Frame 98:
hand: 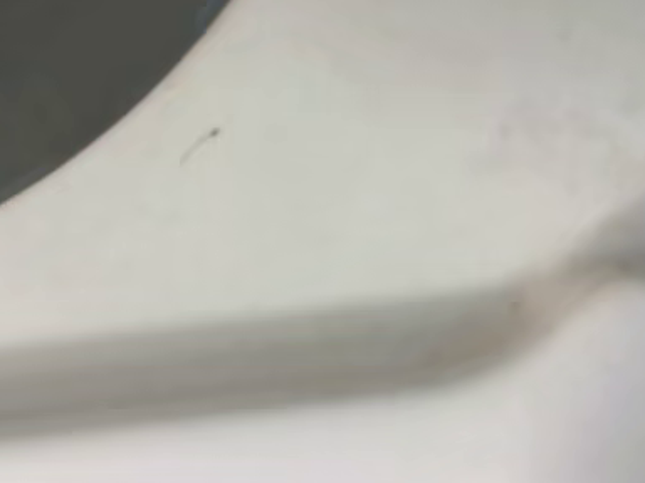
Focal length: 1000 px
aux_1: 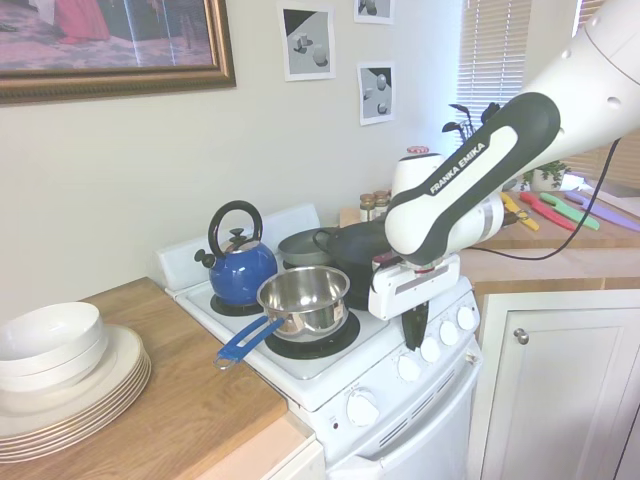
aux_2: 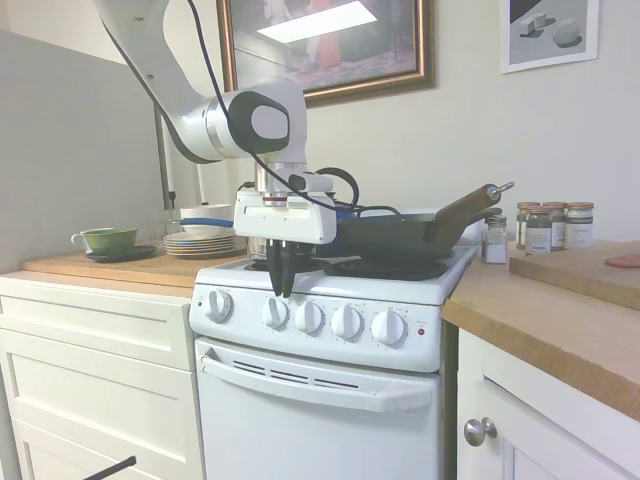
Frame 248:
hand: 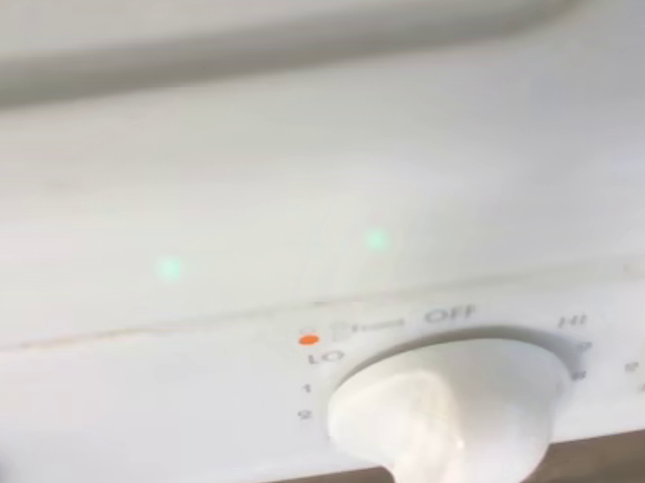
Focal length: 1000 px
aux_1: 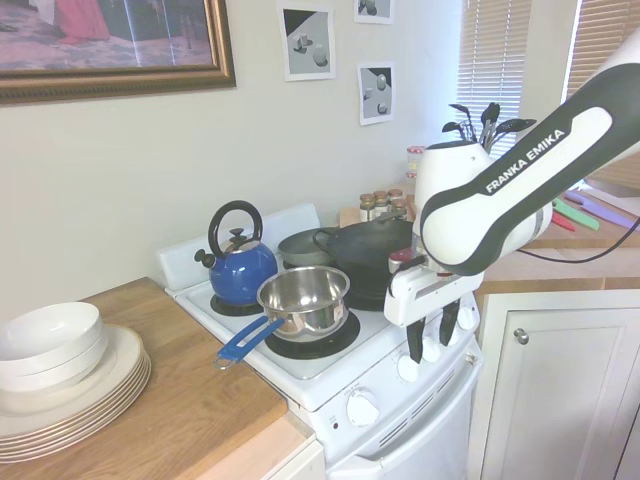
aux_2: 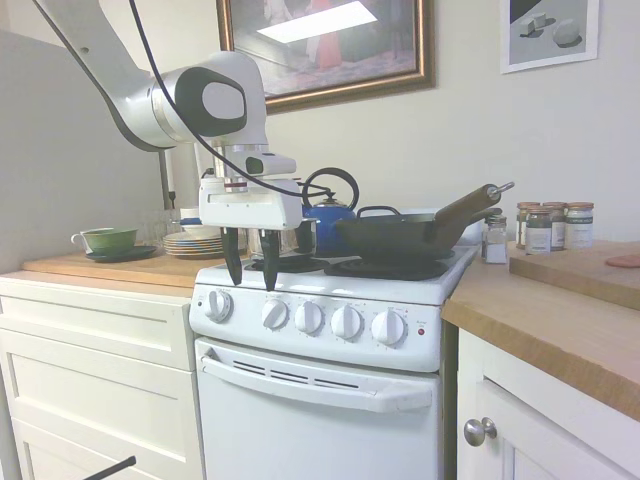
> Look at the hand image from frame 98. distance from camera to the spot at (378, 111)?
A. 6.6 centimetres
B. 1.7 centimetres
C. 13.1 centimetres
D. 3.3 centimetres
C
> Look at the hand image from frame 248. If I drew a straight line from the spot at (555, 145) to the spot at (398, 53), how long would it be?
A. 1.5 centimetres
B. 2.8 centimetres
B
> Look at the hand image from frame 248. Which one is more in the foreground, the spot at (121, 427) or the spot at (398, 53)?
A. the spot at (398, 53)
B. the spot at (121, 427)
A
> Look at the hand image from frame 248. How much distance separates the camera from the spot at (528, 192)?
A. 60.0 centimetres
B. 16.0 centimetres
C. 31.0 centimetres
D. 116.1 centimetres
B
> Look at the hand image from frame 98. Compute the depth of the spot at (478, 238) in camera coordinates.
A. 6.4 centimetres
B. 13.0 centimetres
B
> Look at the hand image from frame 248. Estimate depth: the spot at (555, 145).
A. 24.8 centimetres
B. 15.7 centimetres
B
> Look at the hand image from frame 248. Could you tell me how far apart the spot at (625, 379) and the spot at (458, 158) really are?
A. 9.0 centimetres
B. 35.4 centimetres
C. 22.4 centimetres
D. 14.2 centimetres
A
